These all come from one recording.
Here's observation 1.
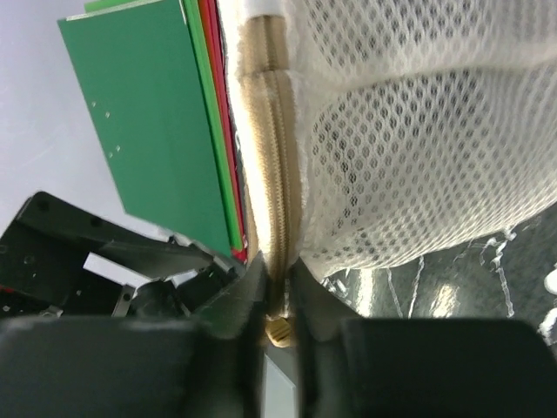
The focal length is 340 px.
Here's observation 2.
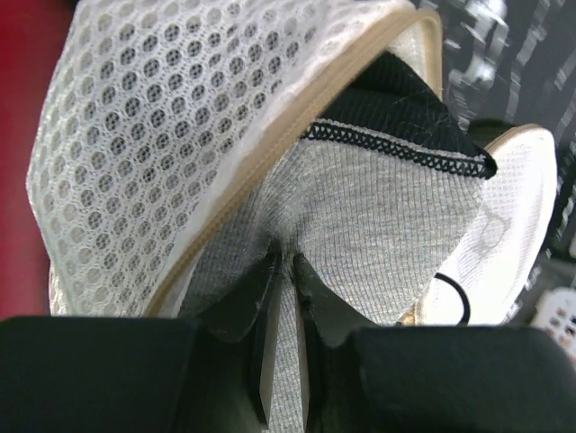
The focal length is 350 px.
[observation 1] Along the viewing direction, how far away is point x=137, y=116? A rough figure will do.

The estimated depth of point x=137, y=116 from the camera is 46 cm.

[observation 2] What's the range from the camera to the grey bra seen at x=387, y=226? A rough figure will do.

The grey bra seen at x=387, y=226 lies at roughly 12 cm from the camera.

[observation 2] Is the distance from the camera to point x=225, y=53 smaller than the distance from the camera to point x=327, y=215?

Yep.

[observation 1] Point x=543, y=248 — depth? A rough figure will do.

Seen from the camera, point x=543, y=248 lies at a depth of 17 cm.

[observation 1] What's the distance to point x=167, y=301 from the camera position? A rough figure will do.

In camera coordinates, point x=167, y=301 has a depth of 49 cm.

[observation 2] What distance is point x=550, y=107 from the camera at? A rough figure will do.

Point x=550, y=107 appears at a camera distance of 23 cm.

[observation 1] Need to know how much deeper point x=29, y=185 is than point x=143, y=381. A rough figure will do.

The depth of point x=29, y=185 exceeds that of point x=143, y=381 by 58 cm.

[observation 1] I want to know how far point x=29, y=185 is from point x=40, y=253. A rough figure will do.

The real-world distance between point x=29, y=185 and point x=40, y=253 is approximately 50 cm.

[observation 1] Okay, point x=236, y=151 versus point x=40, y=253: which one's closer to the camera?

Of point x=236, y=151 and point x=40, y=253, the shallower in depth is point x=40, y=253.

